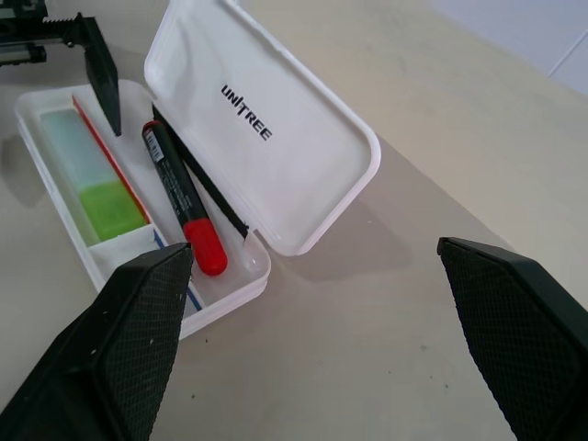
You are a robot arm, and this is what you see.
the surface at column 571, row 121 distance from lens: 44.3 cm
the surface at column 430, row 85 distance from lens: 42.7 cm
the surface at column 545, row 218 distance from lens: 31.9 cm
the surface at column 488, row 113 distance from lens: 41.5 cm
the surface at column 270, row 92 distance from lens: 20.6 cm
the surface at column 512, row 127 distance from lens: 40.6 cm
